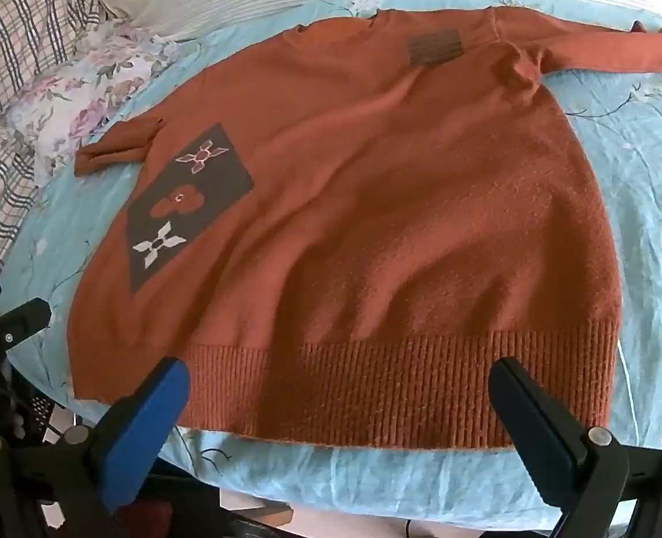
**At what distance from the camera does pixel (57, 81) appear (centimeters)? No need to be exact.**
Roughly 52 centimeters.

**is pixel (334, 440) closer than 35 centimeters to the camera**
Yes.

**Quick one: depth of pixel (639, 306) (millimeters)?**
Roughly 147 millimeters.

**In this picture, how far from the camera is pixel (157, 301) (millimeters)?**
Roughly 277 millimeters.

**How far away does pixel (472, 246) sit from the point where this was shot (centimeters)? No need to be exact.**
Roughly 20 centimeters.

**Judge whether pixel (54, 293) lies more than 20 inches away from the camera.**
No.

